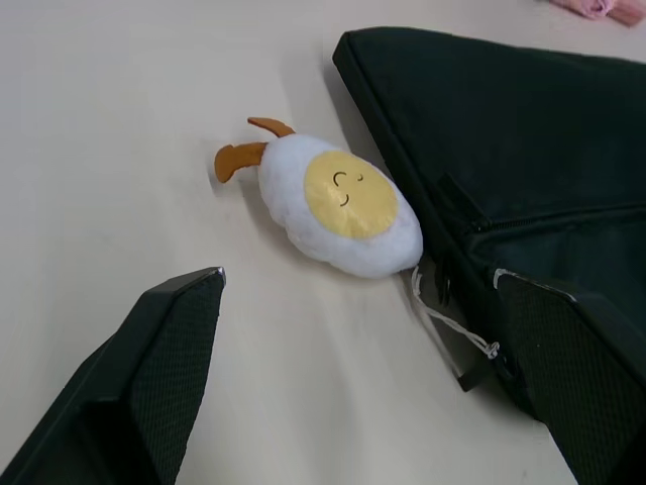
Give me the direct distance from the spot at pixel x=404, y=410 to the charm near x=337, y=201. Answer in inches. 3.8 inches
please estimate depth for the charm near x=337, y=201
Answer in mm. 185 millimeters
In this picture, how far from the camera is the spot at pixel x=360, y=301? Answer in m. 0.200 meters
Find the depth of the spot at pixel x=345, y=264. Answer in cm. 19.7 centimeters
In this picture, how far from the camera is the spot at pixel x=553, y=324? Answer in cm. 7.8 centimeters
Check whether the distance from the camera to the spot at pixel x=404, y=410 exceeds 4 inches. yes
